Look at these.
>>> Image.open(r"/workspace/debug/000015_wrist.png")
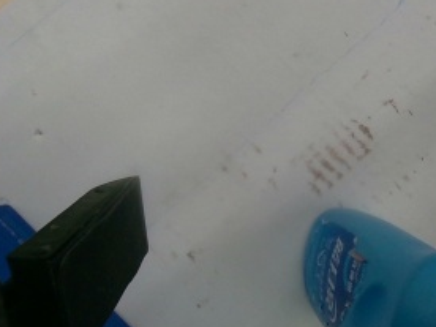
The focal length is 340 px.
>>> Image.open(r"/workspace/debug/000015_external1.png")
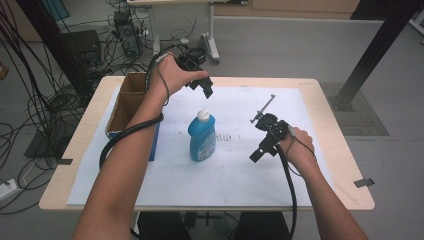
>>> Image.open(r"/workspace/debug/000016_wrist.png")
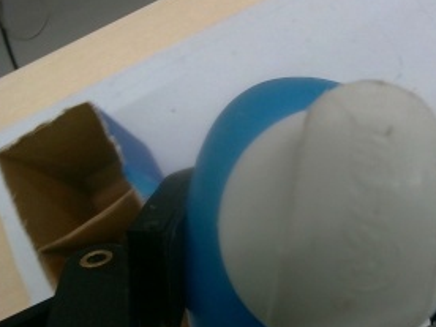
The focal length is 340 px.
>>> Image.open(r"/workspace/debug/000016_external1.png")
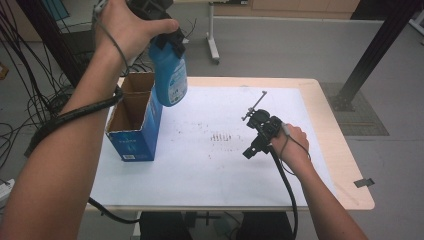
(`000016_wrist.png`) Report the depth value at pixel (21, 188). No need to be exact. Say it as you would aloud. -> Thirteen inches
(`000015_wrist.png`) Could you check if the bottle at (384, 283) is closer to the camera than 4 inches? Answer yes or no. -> No
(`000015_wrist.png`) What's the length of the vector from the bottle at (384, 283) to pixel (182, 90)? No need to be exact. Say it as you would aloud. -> Eight inches
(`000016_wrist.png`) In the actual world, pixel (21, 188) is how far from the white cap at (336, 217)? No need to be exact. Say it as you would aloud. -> Fourteen inches
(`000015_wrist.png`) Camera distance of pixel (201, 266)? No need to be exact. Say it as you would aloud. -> Eleven inches
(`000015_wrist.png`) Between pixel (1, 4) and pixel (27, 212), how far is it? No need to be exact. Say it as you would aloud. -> Seven inches
